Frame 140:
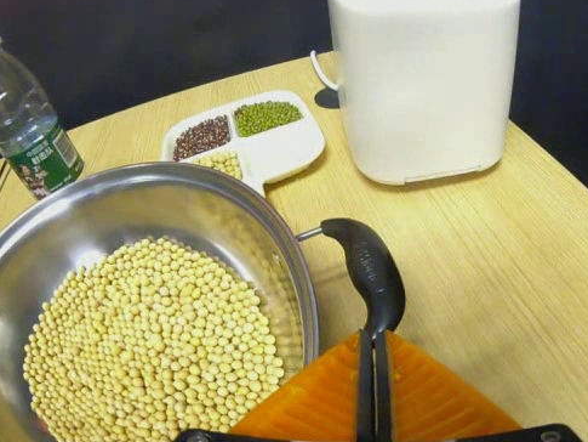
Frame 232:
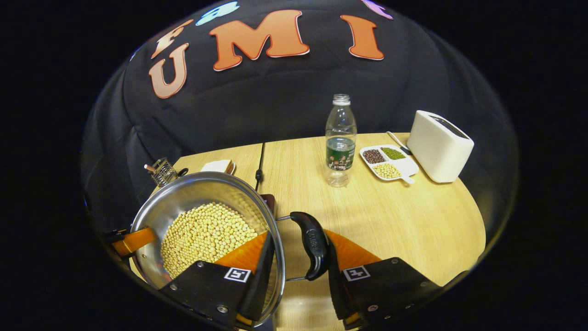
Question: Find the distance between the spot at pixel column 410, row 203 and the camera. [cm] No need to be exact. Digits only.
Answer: 26

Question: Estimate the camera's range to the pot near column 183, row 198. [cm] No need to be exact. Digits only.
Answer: 20

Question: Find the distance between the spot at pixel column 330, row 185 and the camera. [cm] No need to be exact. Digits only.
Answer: 35

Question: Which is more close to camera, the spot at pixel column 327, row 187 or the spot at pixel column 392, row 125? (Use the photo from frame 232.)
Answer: spot at pixel column 327, row 187

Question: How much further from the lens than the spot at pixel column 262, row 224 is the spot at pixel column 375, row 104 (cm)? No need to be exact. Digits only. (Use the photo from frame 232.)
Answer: 34

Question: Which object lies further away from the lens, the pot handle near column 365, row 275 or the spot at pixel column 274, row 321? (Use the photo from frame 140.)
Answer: spot at pixel column 274, row 321

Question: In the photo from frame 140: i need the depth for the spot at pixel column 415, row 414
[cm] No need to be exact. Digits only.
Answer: 9

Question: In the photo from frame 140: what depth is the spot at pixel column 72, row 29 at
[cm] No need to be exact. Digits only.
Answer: 46

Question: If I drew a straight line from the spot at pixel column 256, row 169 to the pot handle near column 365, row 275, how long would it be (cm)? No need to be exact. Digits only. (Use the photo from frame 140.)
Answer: 19

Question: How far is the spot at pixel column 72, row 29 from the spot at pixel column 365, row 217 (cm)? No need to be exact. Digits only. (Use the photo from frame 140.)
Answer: 54

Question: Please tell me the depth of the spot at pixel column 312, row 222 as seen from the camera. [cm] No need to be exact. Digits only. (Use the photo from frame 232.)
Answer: 13

